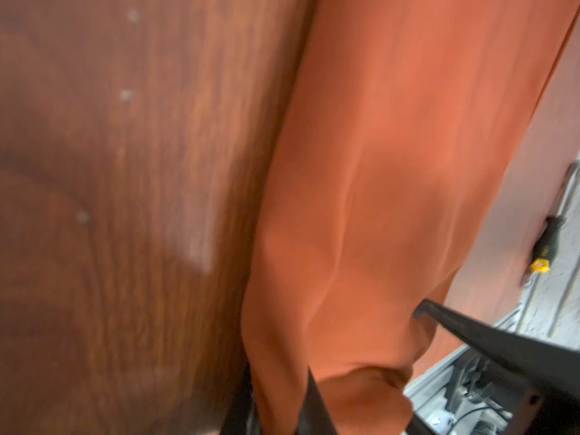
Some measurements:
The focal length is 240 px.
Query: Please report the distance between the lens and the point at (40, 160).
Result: Maybe 4.5 cm.
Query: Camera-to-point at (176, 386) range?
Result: About 7.6 cm.
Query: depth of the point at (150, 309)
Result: Close to 6.5 cm.
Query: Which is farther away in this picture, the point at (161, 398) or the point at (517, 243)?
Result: That would be the point at (517, 243).
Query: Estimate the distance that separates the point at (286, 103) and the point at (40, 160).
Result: approx 5.7 cm
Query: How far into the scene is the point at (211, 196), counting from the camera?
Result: It's roughly 6.7 cm from the lens.
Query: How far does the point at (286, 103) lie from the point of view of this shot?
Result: The point at (286, 103) sits about 7.0 cm away.
